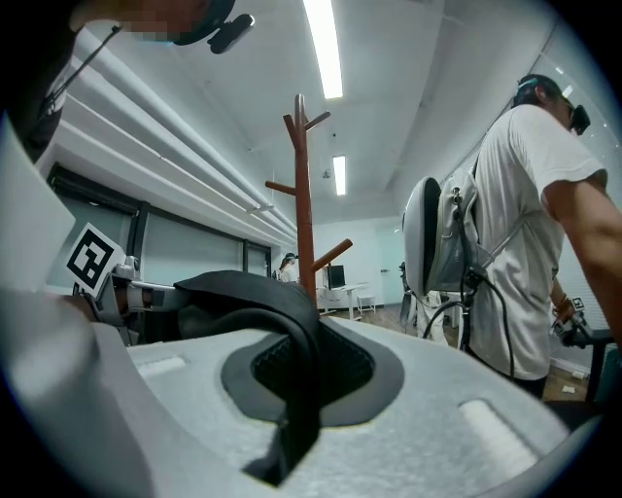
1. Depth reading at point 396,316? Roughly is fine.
about 2.9 metres
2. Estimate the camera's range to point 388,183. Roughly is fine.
about 3.9 metres
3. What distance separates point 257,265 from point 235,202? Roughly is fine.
about 1.7 metres
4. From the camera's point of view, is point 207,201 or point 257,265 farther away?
point 257,265
